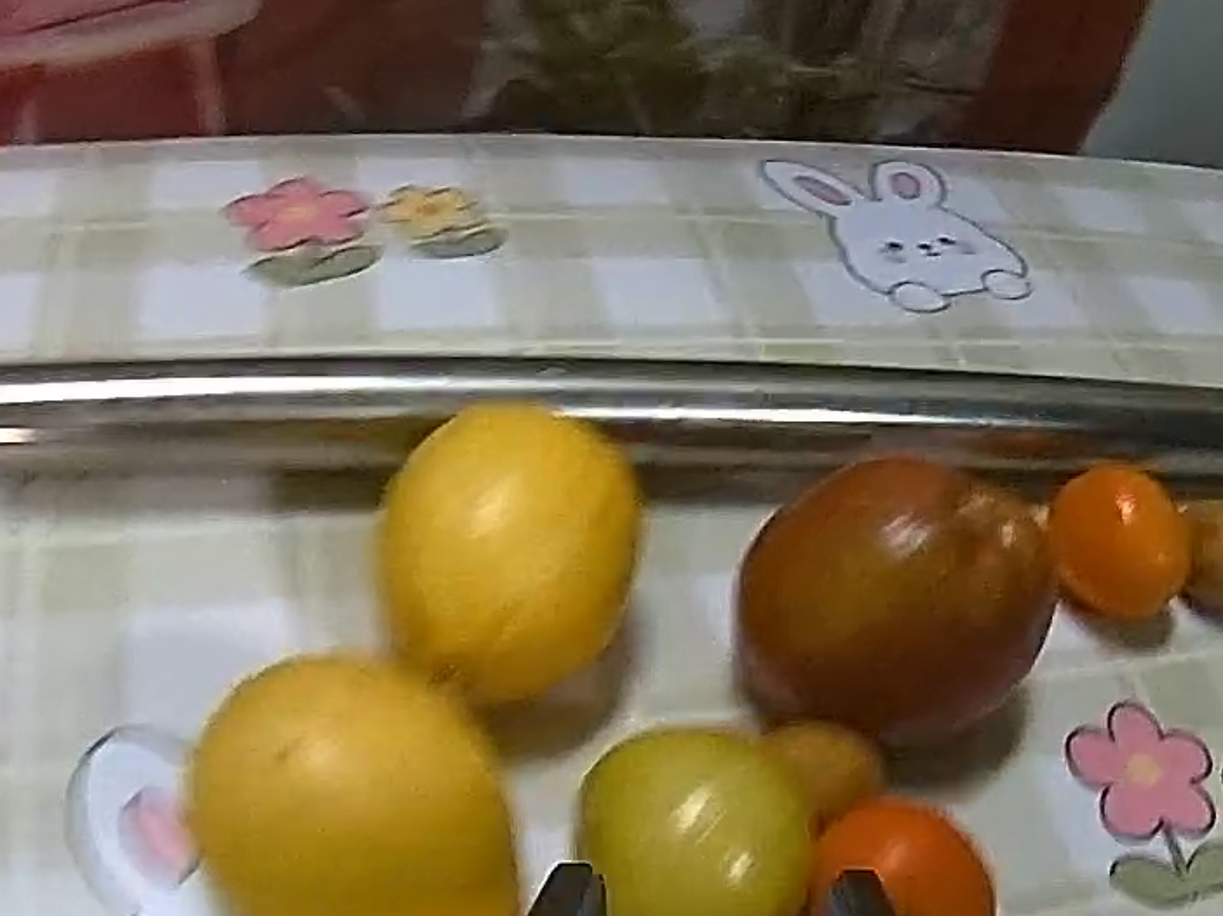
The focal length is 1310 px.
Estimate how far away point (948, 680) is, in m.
0.266
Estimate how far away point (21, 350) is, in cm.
30.9
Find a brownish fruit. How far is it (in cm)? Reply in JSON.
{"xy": [891, 610], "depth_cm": 26.0}
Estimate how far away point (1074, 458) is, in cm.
35.2
